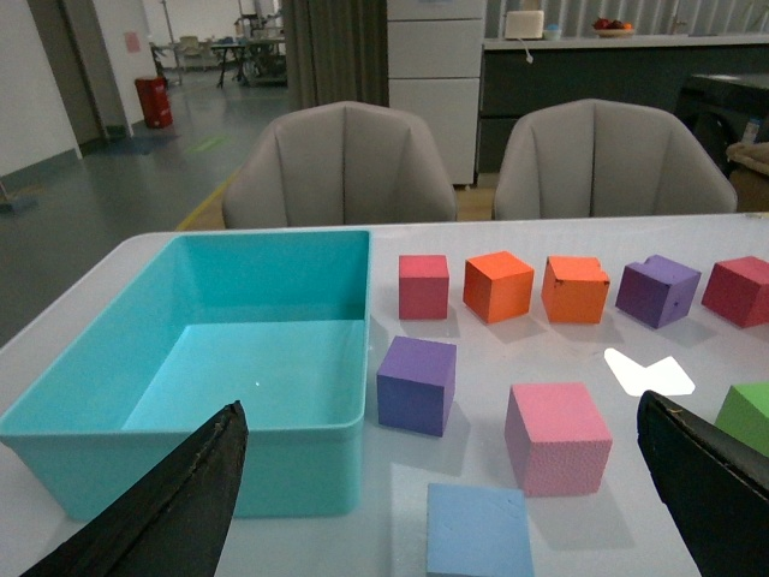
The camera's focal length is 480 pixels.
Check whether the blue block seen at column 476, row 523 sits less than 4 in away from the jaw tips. no
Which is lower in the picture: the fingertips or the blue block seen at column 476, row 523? the blue block seen at column 476, row 523
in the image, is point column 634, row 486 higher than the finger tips no
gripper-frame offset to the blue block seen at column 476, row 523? right: 1.8 in, down: 7.5 in, forward: 3.9 in
